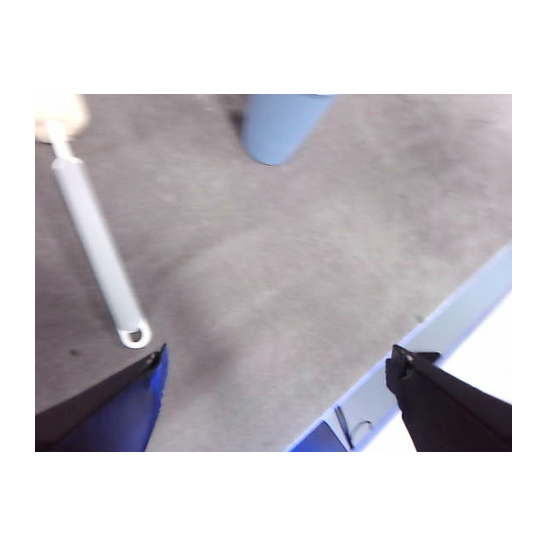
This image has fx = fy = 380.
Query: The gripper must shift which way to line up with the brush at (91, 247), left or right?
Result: left
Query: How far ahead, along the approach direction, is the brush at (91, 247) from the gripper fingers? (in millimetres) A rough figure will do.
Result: approx. 172 mm
